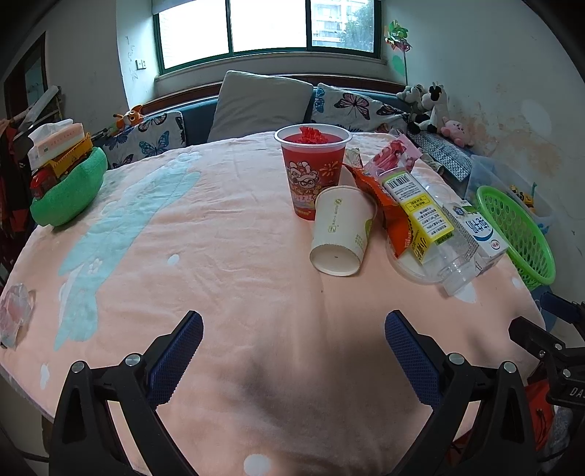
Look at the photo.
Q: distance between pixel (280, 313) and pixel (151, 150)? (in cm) 128.2
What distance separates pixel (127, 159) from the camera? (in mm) 987
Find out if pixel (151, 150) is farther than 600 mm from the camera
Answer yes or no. yes
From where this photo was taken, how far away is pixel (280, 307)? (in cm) 21.4
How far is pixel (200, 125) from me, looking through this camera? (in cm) 108.4
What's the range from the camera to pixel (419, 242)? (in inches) 8.4
